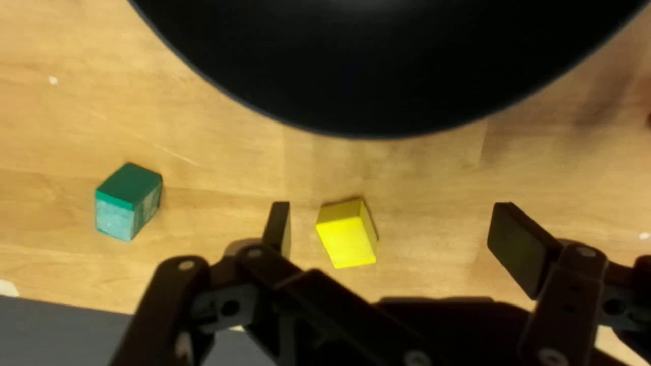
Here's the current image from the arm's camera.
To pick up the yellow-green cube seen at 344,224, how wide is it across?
Somewhere near 33 mm.

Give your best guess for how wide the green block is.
Something like 39 mm.

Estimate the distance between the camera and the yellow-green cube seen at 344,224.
216 mm, roughly.

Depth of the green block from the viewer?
That's 221 mm.

